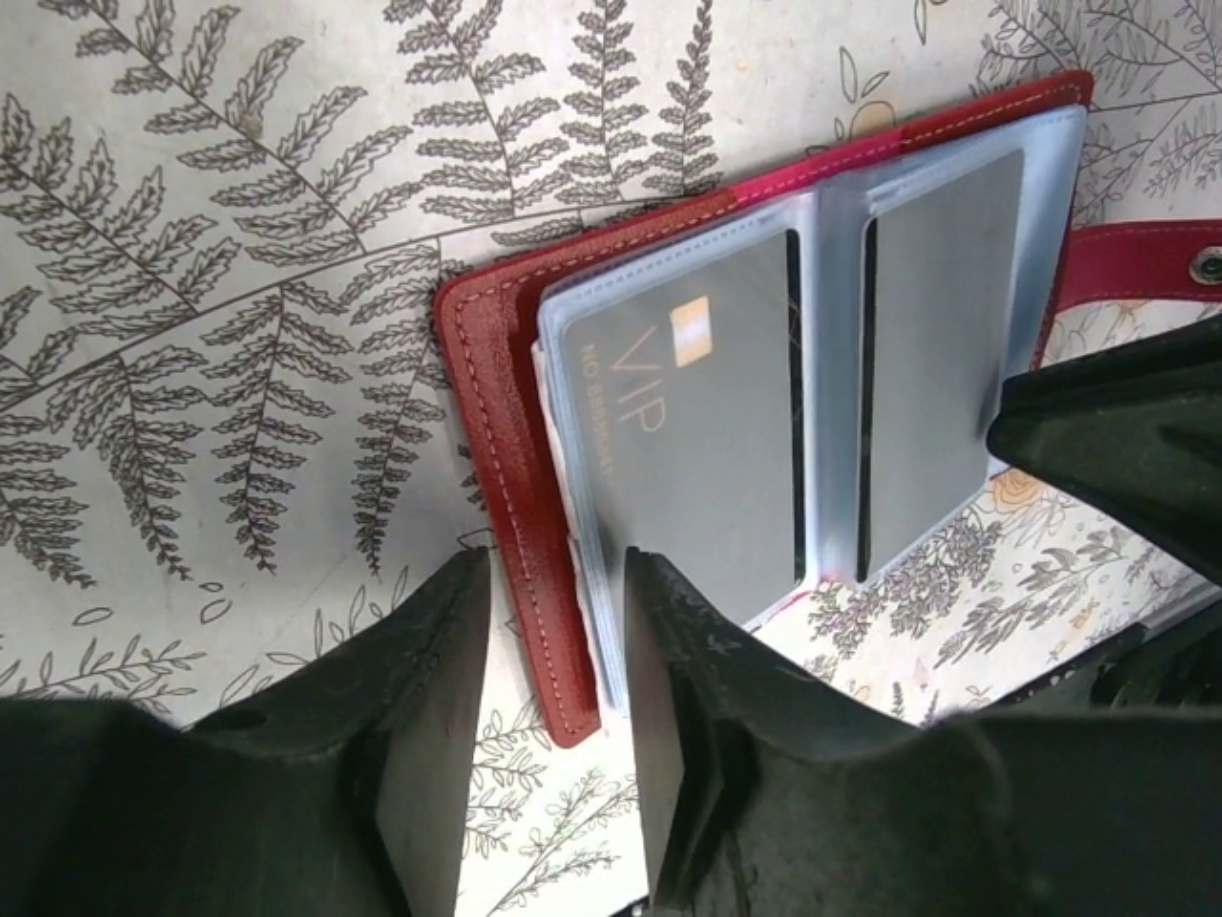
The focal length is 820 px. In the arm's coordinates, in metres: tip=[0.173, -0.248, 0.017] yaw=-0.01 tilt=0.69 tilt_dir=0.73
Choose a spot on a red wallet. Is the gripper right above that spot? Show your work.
Red wallet: at (1129, 258)
Going straight down, the gripper lands at: (545, 560)
Error right in the picture ~ 0.168 m
Error up in the picture ~ 0.042 m
Picture right, in the arm's axes = (cos(yaw), sin(yaw)) = (cos(-0.01), sin(-0.01)) = (1.000, -0.010)
Picture up, in the arm's axes = (-sin(yaw), cos(yaw)) = (0.010, 1.000)
Move = error right * picture right + error up * picture up = 0.168 * (1.000, -0.010) + 0.042 * (0.010, 1.000) = (0.168, 0.040) m
Goal = tip + move = (0.173, -0.248) + (0.168, 0.040) = (0.341, -0.208) m
Length of the move = sqrt(0.168**2 + 0.040**2) = 0.173 m
Lined up (within 0.02 m)? 0.173 >= 0.02, so no
